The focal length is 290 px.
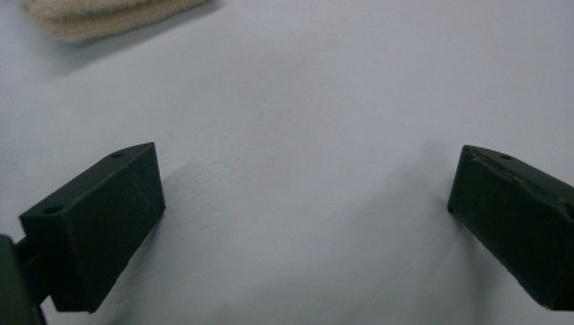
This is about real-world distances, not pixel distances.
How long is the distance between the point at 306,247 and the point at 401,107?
0.216 ft

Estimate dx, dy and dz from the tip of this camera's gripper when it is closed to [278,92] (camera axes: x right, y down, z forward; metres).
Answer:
(-0.013, -0.029, 0.004)

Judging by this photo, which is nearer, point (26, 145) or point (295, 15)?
point (26, 145)

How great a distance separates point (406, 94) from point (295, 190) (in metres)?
0.061

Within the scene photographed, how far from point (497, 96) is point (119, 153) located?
0.454 feet

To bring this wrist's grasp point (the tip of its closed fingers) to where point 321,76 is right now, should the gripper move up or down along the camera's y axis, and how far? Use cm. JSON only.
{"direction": "up", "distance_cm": 3.7}

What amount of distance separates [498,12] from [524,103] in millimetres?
51

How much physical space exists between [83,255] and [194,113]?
65 millimetres

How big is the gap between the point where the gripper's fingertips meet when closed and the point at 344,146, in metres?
0.014

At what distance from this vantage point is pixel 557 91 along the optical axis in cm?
12.1

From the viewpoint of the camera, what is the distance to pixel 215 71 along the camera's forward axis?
0.119 metres

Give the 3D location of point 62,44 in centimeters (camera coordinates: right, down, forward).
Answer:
(-9.5, -5.0, 12.3)

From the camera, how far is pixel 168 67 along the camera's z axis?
119 mm

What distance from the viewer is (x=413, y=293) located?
0.087 m

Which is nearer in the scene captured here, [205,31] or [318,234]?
[318,234]

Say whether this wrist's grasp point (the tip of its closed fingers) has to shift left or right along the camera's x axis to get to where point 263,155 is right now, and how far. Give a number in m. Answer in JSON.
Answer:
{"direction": "left", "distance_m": 0.018}

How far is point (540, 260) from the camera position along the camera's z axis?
2.30 inches

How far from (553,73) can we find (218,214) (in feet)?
0.490

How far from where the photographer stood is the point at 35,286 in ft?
0.175

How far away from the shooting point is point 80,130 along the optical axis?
106mm

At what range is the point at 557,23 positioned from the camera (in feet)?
0.445

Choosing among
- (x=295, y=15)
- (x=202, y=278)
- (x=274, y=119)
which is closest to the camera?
(x=202, y=278)

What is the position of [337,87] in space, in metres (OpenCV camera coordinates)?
(0.020, -0.030, 0.118)

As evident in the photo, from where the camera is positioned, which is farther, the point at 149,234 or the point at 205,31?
the point at 205,31

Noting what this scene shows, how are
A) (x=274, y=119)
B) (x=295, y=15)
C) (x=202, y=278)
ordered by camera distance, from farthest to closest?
1. (x=295, y=15)
2. (x=274, y=119)
3. (x=202, y=278)

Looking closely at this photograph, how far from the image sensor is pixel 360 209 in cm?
9.7

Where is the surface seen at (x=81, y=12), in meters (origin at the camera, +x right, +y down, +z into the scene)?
(-0.076, -0.056, 0.108)
